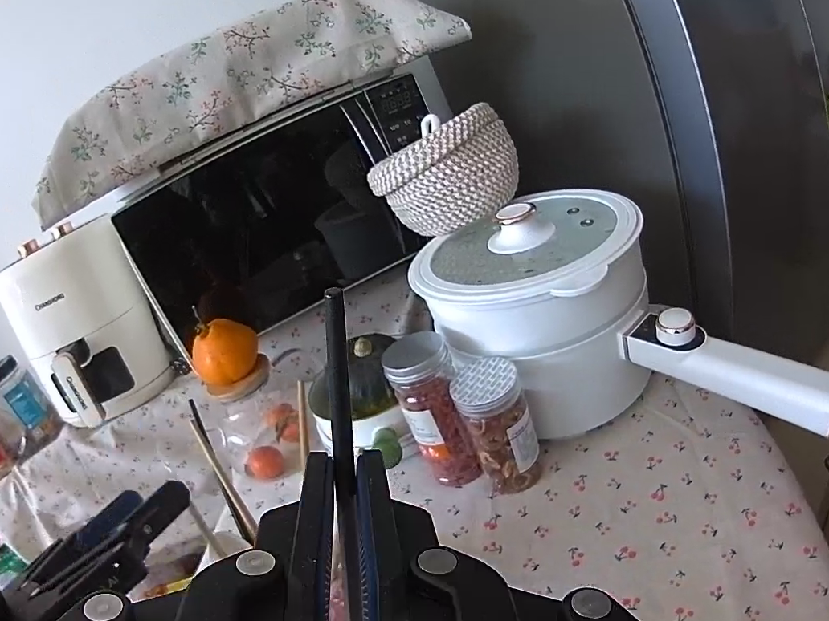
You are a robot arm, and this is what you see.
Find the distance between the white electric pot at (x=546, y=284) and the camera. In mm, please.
352 mm
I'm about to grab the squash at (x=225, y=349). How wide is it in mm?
77 mm
